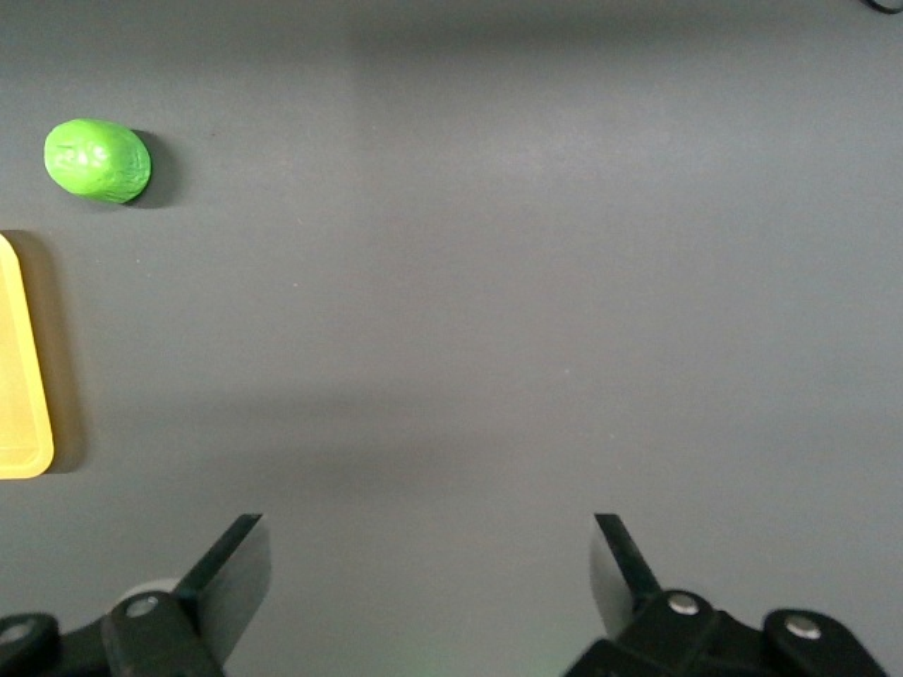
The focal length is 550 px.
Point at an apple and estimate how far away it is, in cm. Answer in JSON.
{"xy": [96, 160], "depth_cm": 47.9}
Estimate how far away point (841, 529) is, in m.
0.59
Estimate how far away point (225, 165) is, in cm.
53.5
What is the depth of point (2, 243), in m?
0.53
